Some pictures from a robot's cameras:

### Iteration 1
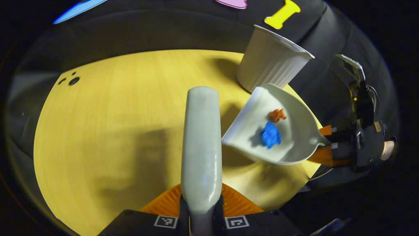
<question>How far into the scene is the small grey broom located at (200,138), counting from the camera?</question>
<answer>12.2 cm.</answer>
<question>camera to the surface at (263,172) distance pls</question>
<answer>24.9 cm.</answer>
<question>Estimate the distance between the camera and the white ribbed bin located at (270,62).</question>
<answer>28.6 cm.</answer>

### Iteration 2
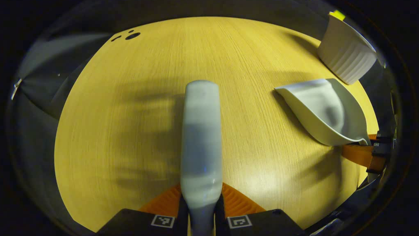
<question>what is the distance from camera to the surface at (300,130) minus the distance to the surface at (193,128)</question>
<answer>5.5 cm.</answer>
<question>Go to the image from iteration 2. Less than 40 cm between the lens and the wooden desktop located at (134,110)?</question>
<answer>Yes.</answer>
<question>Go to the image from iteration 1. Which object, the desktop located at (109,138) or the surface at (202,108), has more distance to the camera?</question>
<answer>The desktop located at (109,138).</answer>
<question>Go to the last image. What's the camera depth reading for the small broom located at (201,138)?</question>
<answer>11.8 cm.</answer>
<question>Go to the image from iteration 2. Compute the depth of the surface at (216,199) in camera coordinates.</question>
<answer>9.6 cm.</answer>
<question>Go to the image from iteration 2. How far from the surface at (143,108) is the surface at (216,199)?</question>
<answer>17.0 cm.</answer>
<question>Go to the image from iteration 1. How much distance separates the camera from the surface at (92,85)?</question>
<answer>23.5 cm.</answer>
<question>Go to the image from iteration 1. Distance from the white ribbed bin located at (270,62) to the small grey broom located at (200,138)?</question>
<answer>29.8 cm.</answer>
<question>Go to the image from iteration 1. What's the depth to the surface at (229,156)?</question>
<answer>24.9 cm.</answer>
